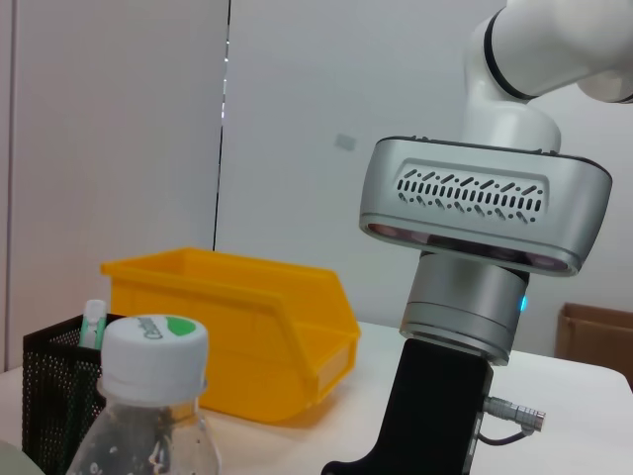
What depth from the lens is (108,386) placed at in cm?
18.2

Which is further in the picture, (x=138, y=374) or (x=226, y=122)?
(x=226, y=122)

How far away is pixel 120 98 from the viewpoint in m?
0.71

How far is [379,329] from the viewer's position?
876mm

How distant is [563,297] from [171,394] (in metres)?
2.85

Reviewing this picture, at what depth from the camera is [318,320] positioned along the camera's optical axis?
2.066ft

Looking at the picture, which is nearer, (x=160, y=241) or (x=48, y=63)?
(x=48, y=63)

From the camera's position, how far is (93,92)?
2.178 feet

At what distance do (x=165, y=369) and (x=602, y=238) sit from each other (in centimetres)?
282.3

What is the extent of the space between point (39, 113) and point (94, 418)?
13.77 inches

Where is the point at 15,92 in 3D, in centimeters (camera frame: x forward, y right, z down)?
(56.7, -27.4, -13.8)

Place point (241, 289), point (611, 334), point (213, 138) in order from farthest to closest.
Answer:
1. point (611, 334)
2. point (213, 138)
3. point (241, 289)

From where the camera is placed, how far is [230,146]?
952 millimetres

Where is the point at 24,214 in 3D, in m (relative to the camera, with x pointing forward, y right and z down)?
(0.594, -0.279, -0.026)

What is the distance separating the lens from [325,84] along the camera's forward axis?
0.90 m

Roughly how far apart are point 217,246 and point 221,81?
0.26 meters

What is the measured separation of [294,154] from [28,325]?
0.46m

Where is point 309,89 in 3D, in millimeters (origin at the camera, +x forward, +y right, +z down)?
(908, -1, -227)

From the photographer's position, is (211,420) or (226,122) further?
(226,122)

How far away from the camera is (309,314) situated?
633mm

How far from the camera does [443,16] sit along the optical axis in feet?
2.77

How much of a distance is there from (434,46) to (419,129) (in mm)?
115

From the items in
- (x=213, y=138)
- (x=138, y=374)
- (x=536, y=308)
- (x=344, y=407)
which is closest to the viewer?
(x=138, y=374)
